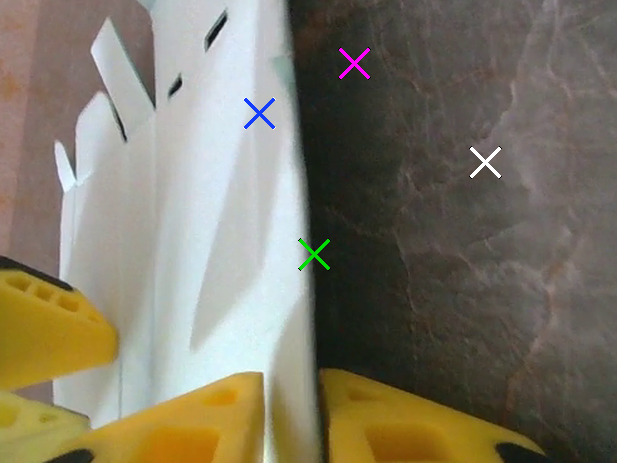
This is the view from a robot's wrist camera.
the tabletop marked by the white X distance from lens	0.083 m.
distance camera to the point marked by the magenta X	0.110 m.
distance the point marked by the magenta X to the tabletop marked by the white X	0.042 m.
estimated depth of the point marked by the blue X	0.125 m.
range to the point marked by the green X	0.118 m.
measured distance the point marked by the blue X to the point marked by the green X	0.039 m.
